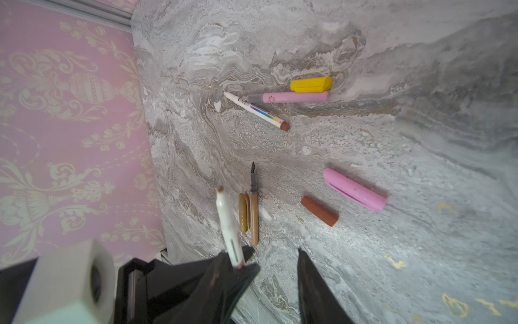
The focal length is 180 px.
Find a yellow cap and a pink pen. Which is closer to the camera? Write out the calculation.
Yellow cap: at (319, 84), depth ~ 17.8 cm
Pink pen: at (290, 97), depth ~ 20.3 cm
Compare the depths: 17.8 < 20.3
Answer: yellow cap
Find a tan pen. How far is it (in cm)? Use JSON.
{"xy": [254, 204], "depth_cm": 26.8}
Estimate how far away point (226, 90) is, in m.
0.289
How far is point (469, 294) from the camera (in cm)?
13.5
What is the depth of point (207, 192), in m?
0.374
